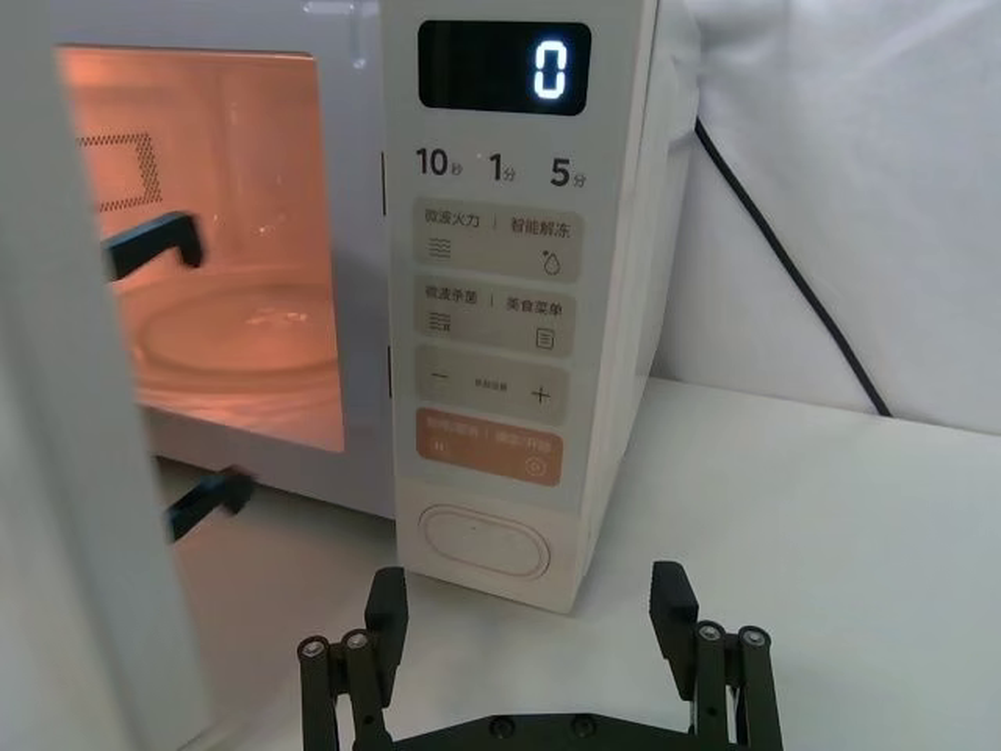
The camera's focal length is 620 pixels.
Estimate the camera's range to the button at <502, 546>.
Answer: approx. 25.5 centimetres
Along whichever side is longest, how long is the button at <502, 546>?
Answer: approx. 5.7 centimetres
